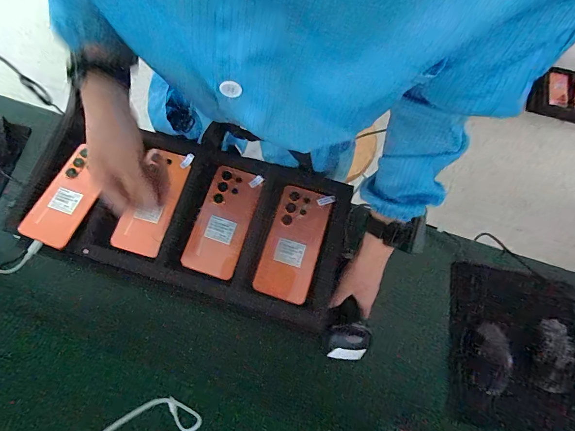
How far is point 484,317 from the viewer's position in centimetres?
58.8

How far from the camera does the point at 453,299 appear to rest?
0.602m

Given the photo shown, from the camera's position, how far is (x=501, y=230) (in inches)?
66.22

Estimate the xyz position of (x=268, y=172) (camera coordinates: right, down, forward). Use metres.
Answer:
(-0.033, -0.068, 0.512)

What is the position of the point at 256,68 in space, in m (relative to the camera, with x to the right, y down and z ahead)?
(-0.027, -0.121, 0.268)

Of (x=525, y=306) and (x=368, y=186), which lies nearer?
(x=368, y=186)

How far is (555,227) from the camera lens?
1.618 metres

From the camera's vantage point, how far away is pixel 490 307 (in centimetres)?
59.0

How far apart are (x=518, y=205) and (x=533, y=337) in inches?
50.90

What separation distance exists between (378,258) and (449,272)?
211 mm

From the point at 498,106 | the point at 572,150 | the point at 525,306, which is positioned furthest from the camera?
the point at 572,150

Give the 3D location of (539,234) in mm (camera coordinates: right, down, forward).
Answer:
(1122, 84, 1616)

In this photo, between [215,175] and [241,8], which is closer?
[241,8]

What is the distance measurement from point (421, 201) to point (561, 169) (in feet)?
5.221

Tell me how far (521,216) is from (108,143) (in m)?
1.828

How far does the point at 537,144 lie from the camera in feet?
5.392

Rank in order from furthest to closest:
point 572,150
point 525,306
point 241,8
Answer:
point 572,150
point 525,306
point 241,8

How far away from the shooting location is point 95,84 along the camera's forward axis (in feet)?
1.012

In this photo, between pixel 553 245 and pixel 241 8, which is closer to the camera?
pixel 241 8

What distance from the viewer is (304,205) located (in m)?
0.507

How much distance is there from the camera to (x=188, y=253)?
46.2 cm

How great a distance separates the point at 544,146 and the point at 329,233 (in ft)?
5.265

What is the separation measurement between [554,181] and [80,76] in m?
1.921
